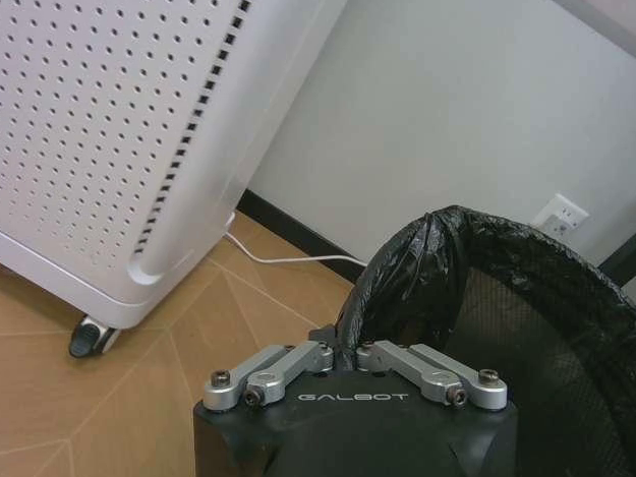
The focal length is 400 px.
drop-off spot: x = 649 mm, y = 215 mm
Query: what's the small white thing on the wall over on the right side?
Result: it's a wall power outlet.
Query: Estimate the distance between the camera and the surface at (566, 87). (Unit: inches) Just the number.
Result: 30.2
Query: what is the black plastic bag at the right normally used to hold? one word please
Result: trash
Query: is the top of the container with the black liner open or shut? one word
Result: open
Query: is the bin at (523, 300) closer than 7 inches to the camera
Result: No
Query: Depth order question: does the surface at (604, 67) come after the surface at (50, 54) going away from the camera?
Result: Yes
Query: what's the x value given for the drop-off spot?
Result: the x value for the drop-off spot is 649 mm.
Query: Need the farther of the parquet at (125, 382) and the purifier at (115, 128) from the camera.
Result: parquet
